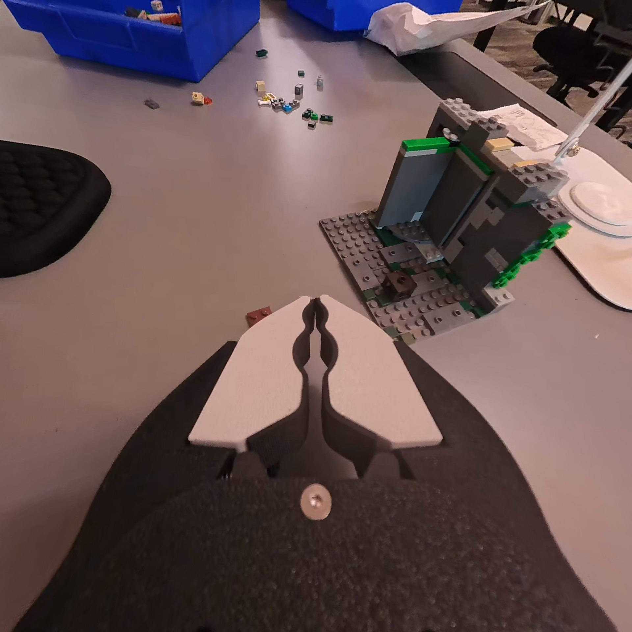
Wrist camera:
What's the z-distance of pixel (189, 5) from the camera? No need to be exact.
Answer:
The depth at pixel (189, 5) is 28 cm.
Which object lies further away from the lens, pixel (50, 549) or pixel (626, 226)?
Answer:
Of pixel (50, 549) and pixel (626, 226), the camera is farther from pixel (626, 226).
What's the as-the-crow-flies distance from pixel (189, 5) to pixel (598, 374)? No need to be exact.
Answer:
Taking depth into account, pixel (189, 5) and pixel (598, 374) are 50 cm apart.
